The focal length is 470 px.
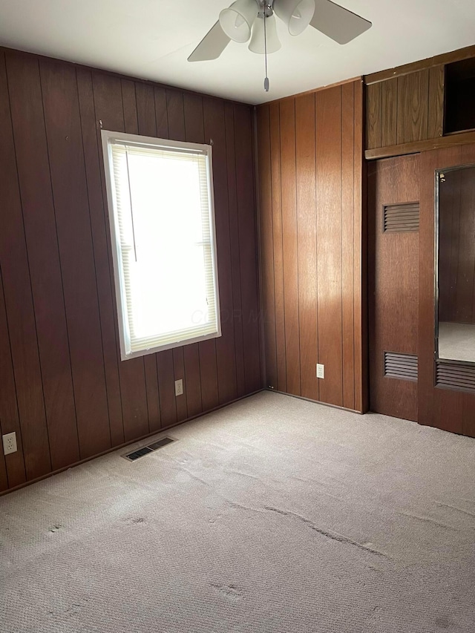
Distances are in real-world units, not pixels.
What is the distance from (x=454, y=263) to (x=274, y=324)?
159 cm

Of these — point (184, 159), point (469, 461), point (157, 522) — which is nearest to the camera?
point (157, 522)

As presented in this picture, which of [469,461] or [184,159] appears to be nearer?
[469,461]

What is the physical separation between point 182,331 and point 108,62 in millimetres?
1844

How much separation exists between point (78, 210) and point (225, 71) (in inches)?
52.3

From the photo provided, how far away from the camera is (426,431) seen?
10.8 ft

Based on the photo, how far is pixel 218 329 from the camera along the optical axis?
389 cm

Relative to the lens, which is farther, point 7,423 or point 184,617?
point 7,423

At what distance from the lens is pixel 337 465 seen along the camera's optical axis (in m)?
2.90

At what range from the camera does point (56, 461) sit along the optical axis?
2.96m

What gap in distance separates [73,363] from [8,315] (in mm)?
507

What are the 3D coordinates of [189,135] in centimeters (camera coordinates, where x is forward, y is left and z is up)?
(353, 36, 135)

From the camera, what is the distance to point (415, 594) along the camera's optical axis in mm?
1855

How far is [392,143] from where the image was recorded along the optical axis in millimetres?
3287

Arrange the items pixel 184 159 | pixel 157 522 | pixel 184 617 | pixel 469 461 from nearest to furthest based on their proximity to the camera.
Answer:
1. pixel 184 617
2. pixel 157 522
3. pixel 469 461
4. pixel 184 159

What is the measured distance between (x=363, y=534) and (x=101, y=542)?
1247 millimetres

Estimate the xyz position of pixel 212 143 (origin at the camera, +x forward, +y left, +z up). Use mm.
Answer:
(3697, 195, 1354)

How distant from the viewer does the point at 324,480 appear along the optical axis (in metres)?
2.73

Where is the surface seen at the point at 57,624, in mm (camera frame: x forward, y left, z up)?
(1795, 684, -1171)

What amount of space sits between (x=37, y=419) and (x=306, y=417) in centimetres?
194

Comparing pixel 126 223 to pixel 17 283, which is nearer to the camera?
pixel 17 283

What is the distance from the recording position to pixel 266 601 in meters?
1.85

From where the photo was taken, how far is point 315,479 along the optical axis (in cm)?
274
